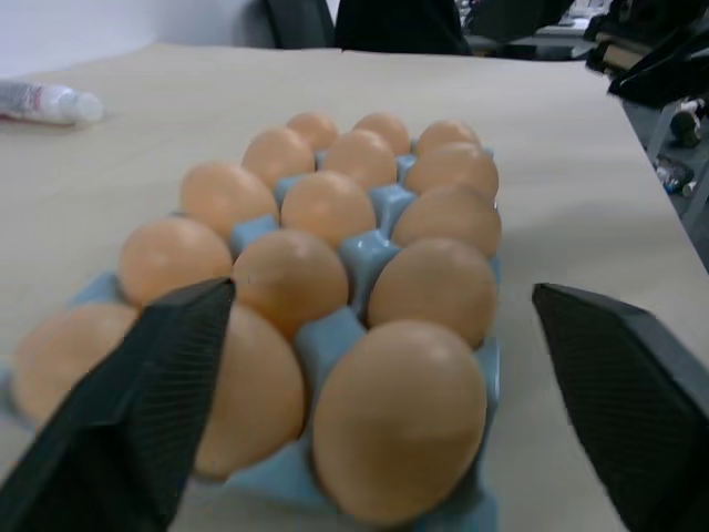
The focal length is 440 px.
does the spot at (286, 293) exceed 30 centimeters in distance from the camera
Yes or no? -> No.
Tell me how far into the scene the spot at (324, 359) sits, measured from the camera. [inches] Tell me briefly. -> The camera is separated from the spot at (324, 359) by 5.0 inches.
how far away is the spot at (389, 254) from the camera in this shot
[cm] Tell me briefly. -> Along the camera's viewing axis, the spot at (389, 254) is 16.8 centimeters out.
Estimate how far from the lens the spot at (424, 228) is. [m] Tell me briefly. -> Relative to the camera, the spot at (424, 228) sits at a depth of 0.179 meters.
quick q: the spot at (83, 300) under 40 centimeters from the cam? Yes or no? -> Yes.
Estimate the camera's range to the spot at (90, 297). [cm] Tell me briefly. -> Relative to the camera, the spot at (90, 297) sits at a depth of 16.1 centimeters.
